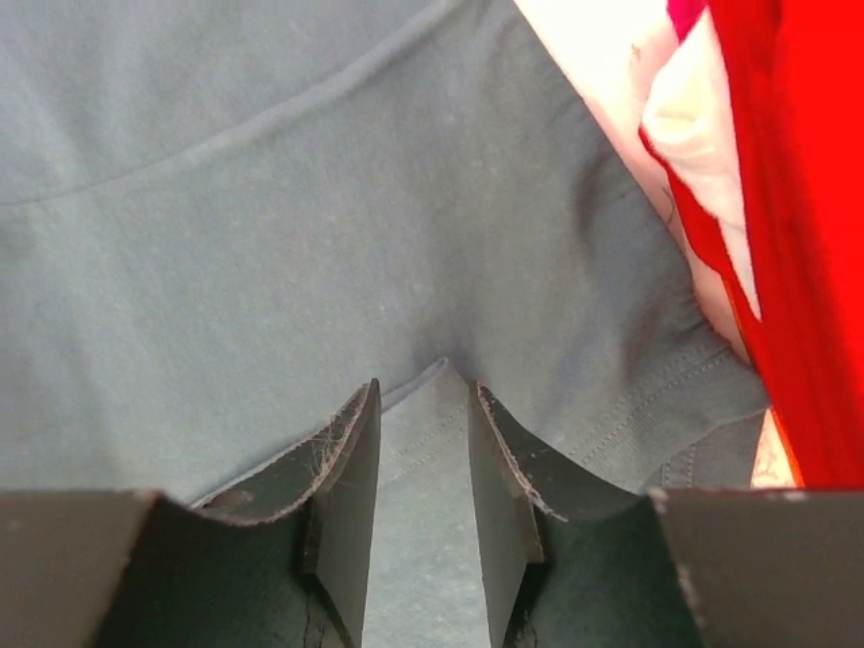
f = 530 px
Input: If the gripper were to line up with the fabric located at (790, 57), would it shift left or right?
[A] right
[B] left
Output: A
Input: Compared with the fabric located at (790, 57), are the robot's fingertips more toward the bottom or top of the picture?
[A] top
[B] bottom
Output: B
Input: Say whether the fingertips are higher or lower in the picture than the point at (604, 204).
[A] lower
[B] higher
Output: A
